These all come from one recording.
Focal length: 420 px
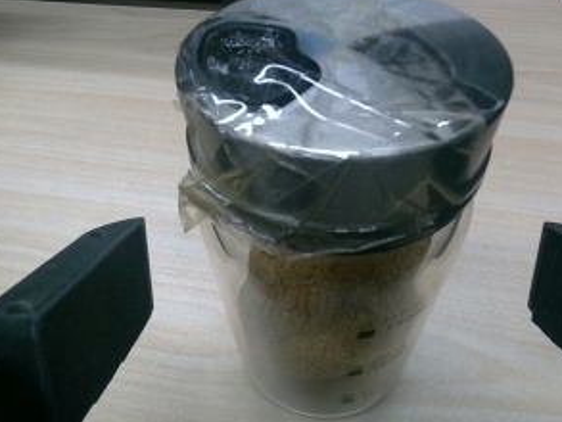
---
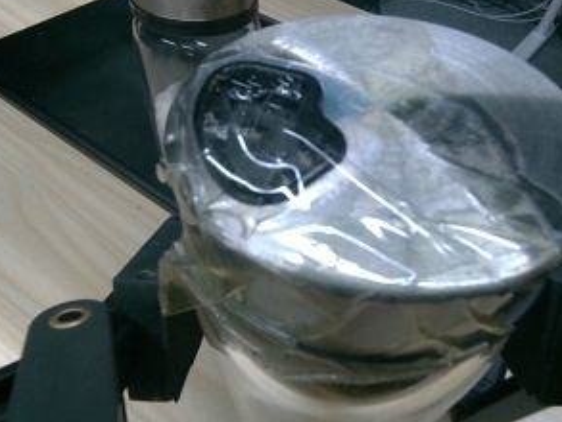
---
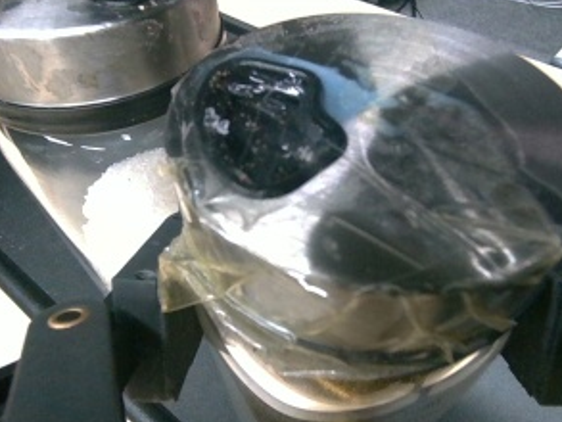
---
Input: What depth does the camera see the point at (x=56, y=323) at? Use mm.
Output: 68 millimeters.
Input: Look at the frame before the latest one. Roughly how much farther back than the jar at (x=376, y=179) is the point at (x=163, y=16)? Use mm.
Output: 123 millimeters.
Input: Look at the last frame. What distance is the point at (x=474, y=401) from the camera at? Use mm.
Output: 148 millimeters.
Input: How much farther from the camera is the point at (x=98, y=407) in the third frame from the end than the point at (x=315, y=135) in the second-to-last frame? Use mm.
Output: 82 millimeters.
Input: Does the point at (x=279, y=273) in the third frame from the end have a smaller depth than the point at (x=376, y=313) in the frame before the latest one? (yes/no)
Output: No.
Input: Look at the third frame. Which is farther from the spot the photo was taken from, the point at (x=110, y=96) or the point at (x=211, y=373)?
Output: The point at (x=211, y=373).
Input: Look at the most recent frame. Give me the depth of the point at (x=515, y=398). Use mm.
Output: 148 millimeters.
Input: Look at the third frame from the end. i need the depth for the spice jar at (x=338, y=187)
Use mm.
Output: 60 millimeters.
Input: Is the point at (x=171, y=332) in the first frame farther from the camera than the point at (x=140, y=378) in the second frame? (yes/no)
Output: Yes.
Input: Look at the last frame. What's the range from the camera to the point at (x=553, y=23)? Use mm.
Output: 1628 millimeters.
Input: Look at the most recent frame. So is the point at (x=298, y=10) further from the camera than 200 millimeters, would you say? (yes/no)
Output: Yes.
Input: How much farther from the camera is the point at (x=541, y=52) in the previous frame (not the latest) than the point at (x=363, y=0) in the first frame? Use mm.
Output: 1611 millimeters.
